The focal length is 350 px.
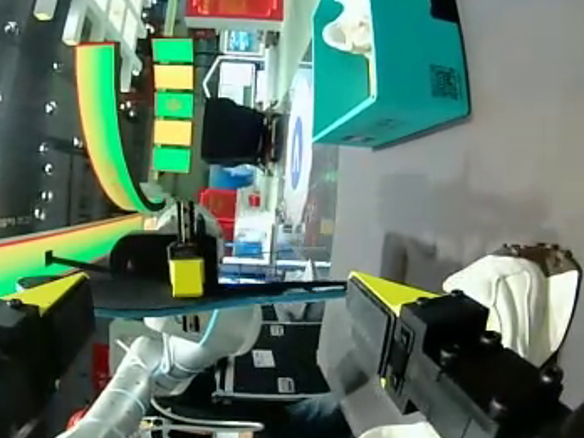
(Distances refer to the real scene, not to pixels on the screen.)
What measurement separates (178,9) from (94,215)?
18.459ft

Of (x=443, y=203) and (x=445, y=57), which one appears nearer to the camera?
(x=445, y=57)

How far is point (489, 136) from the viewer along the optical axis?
374 millimetres

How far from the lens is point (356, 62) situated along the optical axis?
0.746 m

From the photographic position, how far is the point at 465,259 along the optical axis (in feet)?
1.379

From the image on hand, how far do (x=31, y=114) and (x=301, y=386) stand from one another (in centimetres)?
674.9

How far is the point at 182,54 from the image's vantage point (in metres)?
7.219

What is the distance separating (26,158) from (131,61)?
143.63 inches

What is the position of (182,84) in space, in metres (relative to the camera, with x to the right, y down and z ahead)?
(-2.474, -3.056, 7.433)

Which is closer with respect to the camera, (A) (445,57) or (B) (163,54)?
(A) (445,57)

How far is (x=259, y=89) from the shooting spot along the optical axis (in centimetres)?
763.7

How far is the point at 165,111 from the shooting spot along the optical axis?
7.528 m

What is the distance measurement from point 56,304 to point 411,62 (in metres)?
0.428

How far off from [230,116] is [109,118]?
2675 mm

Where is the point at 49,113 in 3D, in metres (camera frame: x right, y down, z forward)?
(-4.936, -2.043, 5.831)

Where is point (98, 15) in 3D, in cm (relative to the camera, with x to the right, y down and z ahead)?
(-435.4, -460.9, 630.2)

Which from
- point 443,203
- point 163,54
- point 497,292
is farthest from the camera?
point 163,54

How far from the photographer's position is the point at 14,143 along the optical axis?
509.6 cm

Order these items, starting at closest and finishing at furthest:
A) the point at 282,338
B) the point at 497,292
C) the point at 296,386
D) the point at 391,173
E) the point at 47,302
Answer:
the point at 47,302 → the point at 497,292 → the point at 391,173 → the point at 296,386 → the point at 282,338

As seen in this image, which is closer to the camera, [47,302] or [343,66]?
[47,302]

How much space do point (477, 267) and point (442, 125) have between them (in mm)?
282

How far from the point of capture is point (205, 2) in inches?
256.75

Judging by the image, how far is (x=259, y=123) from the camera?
23.585 feet
